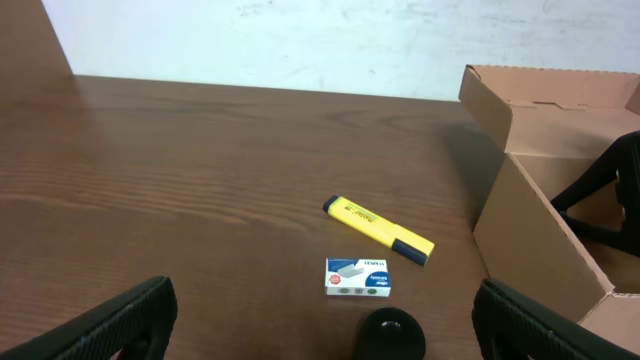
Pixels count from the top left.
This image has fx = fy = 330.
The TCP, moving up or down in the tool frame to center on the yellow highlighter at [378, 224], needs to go 4 inches down.
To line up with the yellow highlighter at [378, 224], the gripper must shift right.
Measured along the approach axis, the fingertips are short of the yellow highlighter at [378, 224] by 8 inches.
